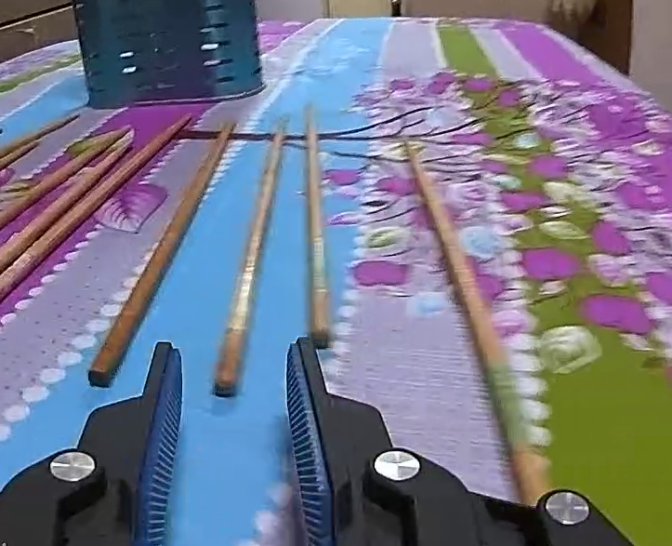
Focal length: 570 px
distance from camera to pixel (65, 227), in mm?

Approx. 229mm

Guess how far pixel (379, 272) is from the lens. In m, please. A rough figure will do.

Approx. 0.20m

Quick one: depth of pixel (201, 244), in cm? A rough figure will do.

Approx. 22cm

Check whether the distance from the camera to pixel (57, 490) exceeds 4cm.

Yes

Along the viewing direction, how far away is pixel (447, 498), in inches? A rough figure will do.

Approx. 3in

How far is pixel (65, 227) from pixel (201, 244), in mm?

Approx. 65mm

